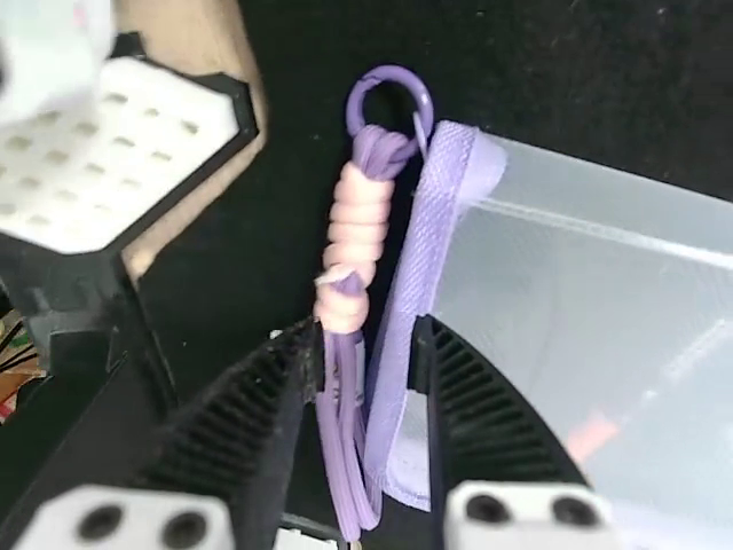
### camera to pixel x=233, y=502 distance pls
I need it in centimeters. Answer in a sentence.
Pixel x=233, y=502 lies at roughly 8.1 cm from the camera.

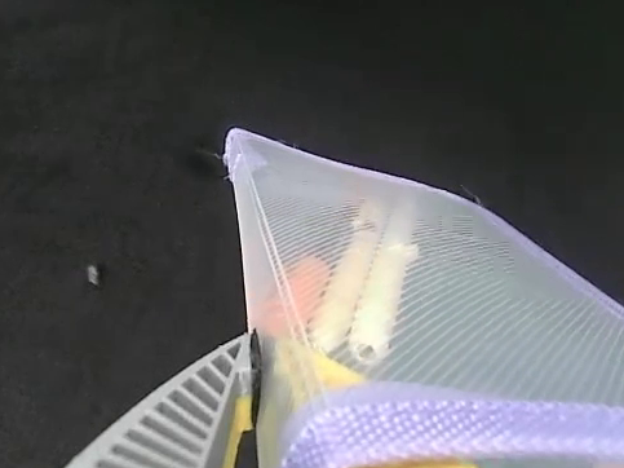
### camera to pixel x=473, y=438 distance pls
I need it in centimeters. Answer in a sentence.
Pixel x=473, y=438 lies at roughly 9.1 cm from the camera.

